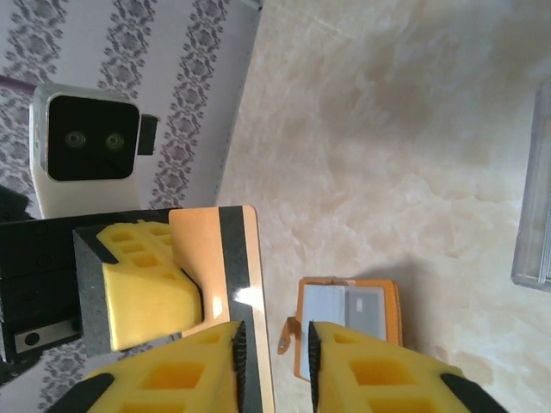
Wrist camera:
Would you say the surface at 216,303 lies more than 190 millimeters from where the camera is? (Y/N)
N

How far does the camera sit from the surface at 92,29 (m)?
Around 0.593 meters

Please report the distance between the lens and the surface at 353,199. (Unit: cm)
Around 33.8 centimeters

